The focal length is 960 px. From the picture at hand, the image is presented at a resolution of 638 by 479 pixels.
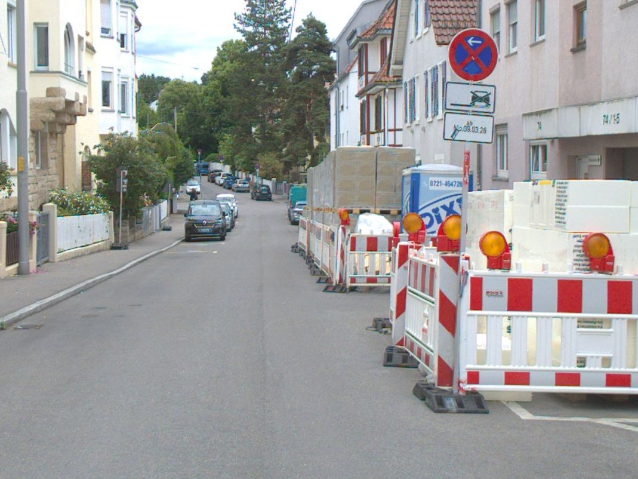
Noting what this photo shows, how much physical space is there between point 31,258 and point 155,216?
1033 inches

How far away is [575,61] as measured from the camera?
1846 cm

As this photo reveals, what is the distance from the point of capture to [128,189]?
39424 mm

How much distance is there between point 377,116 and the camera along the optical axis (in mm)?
49745

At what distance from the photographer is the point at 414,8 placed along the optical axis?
37.0 m

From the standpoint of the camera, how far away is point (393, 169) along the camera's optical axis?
20.5m

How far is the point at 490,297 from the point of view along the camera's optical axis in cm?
772

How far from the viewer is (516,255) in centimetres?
888

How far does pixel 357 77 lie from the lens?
203 feet

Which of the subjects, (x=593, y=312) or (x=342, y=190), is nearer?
(x=593, y=312)

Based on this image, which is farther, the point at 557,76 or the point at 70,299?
the point at 557,76

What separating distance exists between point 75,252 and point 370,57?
2661 cm

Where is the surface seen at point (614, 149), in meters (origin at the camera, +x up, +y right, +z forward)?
(1.49, 5.09, 16.90)

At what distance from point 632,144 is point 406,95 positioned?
23.6 metres

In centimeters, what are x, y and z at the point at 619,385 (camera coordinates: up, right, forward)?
(-109, 236, 777)

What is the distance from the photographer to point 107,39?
144 ft

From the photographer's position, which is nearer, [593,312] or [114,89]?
[593,312]

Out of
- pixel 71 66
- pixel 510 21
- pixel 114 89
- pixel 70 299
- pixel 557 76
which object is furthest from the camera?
pixel 114 89

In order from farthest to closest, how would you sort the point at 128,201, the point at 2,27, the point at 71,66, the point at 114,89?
1. the point at 114,89
2. the point at 128,201
3. the point at 71,66
4. the point at 2,27

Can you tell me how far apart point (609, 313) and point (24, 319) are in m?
9.05

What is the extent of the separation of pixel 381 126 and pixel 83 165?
604 inches

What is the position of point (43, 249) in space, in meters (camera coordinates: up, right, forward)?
(-0.24, -7.03, 24.29)

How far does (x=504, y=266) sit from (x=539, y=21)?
12957mm
